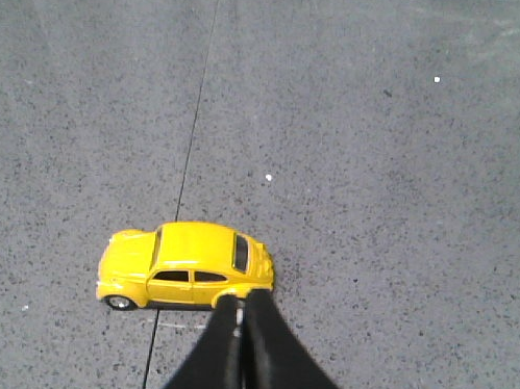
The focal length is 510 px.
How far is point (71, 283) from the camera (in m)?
0.318
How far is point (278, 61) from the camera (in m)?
0.489
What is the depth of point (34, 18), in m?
0.539
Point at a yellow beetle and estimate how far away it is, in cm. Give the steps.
Position in the image: (183, 262)
Opposite edges: (99, 267), (271, 262)
Apparent span = sqrt((271 - 99)^2 + (267 - 262)^2) = 172 px
Physical span ≈ 10.1 cm
Depth = focal length * physical span / apparent span = 510 * 10.1 / 172 = 29.9 cm
